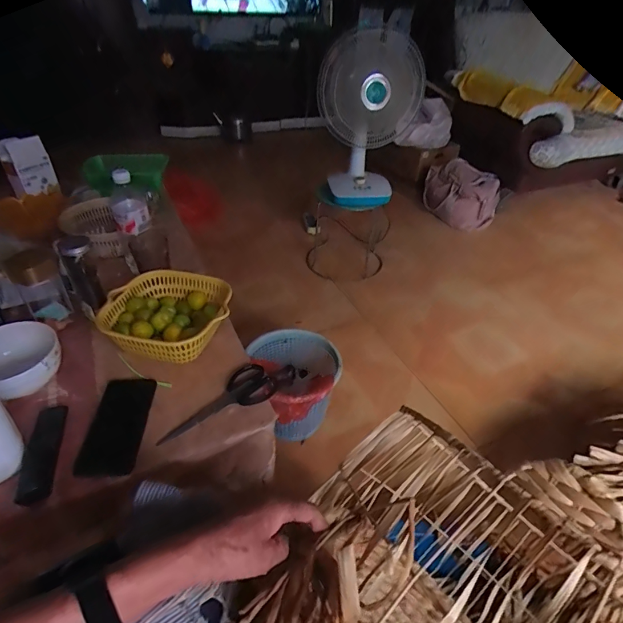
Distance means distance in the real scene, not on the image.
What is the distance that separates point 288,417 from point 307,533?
1.628ft

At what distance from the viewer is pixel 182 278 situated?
778 mm

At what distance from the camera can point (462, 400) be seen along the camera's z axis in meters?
1.248

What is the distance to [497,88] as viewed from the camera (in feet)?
6.361

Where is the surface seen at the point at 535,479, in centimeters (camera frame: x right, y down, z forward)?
(19.8, 14.8, 36.0)

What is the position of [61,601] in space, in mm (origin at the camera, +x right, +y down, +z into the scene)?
(-196, 227, 320)

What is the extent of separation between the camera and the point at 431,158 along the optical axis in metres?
2.174

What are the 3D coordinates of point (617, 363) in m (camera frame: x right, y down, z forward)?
(0.984, 0.166, 1.312)

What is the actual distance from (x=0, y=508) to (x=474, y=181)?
6.729 feet

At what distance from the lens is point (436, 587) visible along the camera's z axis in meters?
0.747

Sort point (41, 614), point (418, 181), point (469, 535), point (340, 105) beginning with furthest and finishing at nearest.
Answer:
point (418, 181) → point (340, 105) → point (469, 535) → point (41, 614)

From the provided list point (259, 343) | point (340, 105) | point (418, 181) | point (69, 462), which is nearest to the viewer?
point (69, 462)

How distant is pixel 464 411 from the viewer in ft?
4.054

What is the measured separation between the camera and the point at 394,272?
167.1 cm

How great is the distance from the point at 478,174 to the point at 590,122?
0.876 meters

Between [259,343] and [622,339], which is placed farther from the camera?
[622,339]

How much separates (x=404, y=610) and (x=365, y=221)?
1368 millimetres

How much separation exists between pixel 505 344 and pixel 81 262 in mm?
1226

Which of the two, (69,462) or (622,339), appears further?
(622,339)

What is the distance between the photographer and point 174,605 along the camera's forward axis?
0.388 meters

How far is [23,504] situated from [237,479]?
10.68 inches

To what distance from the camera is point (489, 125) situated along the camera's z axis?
207.6 cm

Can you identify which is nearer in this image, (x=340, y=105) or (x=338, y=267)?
(x=340, y=105)
